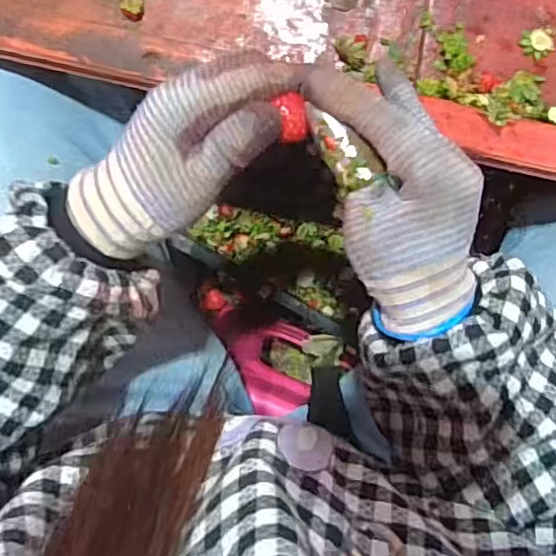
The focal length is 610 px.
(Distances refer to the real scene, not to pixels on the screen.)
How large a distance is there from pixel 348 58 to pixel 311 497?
0.888 ft

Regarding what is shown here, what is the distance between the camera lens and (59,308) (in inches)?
13.03

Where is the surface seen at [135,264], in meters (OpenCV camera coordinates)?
(-0.078, -0.011, 0.362)

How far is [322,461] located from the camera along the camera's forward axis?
30.7 cm

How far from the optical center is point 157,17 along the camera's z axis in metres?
0.408

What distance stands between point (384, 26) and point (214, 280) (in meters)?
0.527

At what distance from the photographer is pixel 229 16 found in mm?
408

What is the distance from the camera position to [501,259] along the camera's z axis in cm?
31.6

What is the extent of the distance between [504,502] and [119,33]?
0.364 metres

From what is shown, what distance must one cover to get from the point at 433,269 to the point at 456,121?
15.5 cm

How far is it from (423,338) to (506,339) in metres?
0.039

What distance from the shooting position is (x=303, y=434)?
32.1 centimetres

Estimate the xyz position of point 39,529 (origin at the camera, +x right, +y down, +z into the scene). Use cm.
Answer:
(-8.5, 8.9, 25.7)

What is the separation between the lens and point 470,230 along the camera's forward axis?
0.284 m

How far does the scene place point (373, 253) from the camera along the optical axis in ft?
0.930

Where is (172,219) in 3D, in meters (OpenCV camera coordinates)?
(-0.049, -0.030, 0.298)

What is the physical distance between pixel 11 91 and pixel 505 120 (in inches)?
13.86

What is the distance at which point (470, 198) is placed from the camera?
268 millimetres
